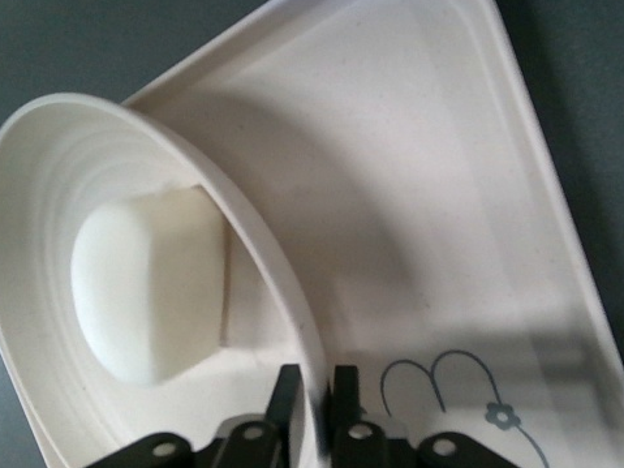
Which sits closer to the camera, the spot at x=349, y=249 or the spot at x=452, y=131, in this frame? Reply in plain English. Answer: The closer one is the spot at x=452, y=131.
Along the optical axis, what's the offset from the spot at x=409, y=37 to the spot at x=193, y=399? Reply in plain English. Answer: Roughly 7.1 cm farther from the camera.
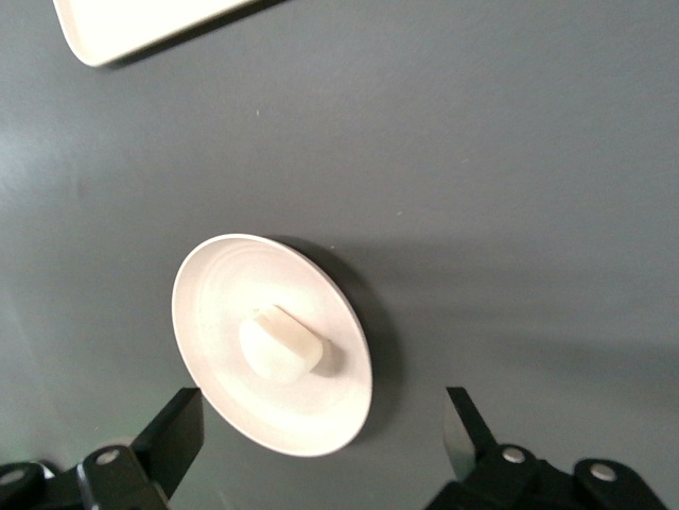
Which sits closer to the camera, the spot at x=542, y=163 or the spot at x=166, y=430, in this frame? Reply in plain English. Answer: The closer one is the spot at x=166, y=430.
